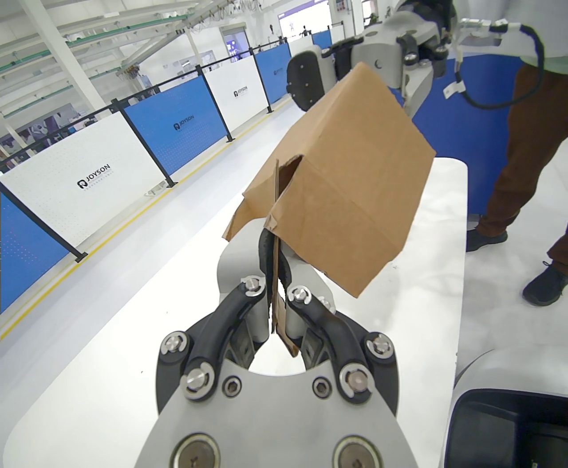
Q: dist the spot at 232,87 to the spot at 277,345 (cm)? Number only.
A: 421.8
Q: Of the spot at 232,87 and the spot at 448,108, which lies nearer to the camera?
A: spot at 448,108
Q: How much farther than the spot at 277,345 is the spot at 229,95 from the camera (cm)? Number only.
A: 315.3
